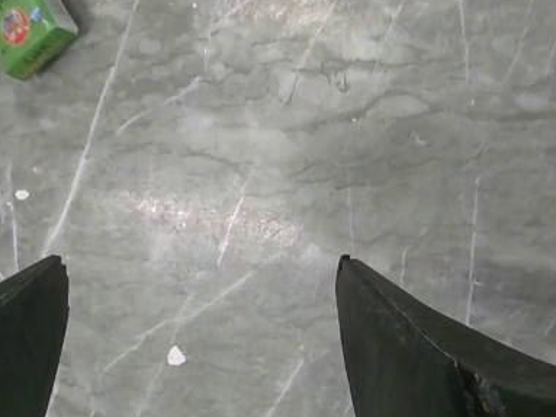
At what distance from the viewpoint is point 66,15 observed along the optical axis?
0.231 m

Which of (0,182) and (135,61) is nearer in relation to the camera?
(135,61)

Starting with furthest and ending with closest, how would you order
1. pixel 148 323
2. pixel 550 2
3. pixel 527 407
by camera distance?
pixel 148 323, pixel 550 2, pixel 527 407

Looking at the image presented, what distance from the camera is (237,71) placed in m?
0.218

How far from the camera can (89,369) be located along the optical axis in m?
0.269

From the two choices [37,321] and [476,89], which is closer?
[37,321]

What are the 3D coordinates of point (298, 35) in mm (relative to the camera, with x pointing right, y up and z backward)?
(7, 63, -209)

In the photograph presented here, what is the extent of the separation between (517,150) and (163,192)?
0.441ft

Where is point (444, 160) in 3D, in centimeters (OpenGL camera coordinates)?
(5.6, 1.6, -20.1)

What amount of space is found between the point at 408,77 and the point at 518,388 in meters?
0.148

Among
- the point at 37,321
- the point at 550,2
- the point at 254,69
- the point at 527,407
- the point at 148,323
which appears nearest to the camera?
the point at 527,407

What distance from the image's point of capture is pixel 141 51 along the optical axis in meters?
0.230

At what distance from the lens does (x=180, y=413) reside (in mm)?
255

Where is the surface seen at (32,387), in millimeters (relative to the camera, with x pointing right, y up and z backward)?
(-52, -38, -116)

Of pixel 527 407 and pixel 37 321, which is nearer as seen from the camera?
pixel 527 407

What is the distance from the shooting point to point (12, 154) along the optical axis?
26.1 centimetres

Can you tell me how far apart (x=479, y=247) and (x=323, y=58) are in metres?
0.085

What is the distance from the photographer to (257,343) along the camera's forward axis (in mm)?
236

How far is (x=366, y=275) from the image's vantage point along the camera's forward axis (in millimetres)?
129

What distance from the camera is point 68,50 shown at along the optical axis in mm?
241

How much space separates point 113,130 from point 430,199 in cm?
13.2

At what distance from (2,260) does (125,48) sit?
0.417 ft

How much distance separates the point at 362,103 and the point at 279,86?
0.104ft
